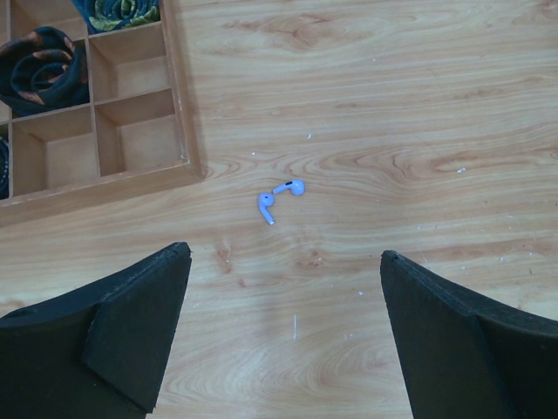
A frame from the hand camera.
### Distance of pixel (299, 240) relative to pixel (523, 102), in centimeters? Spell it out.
thirty centimetres

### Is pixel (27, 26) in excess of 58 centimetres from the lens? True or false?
false

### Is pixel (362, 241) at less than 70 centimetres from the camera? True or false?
true

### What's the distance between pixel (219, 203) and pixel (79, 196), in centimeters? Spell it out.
fourteen centimetres

